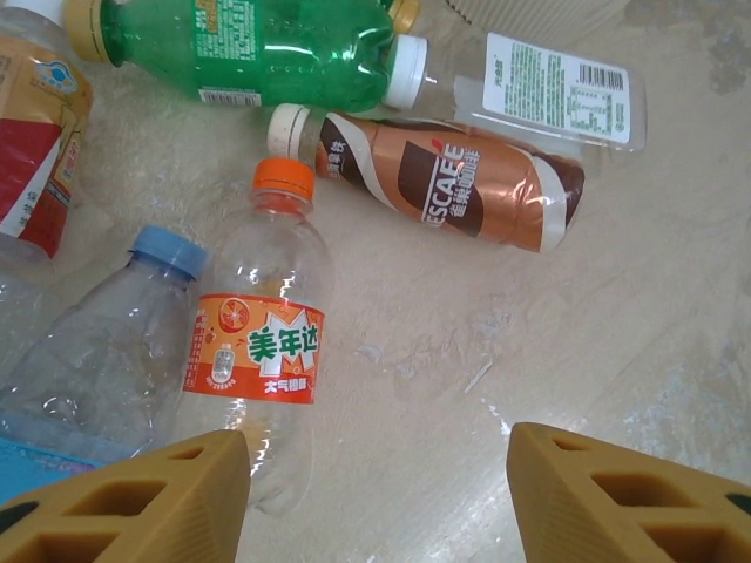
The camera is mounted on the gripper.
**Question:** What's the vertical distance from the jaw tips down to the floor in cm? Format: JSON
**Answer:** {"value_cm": 15}

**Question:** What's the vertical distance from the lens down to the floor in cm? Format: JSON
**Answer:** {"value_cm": 25}

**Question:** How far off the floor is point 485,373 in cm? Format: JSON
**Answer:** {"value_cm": 0}

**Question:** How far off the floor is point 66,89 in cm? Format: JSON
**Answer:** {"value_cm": 4}

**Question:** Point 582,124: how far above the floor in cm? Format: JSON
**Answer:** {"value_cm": 4}

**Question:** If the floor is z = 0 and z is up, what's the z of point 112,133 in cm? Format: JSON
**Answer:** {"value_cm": 0}

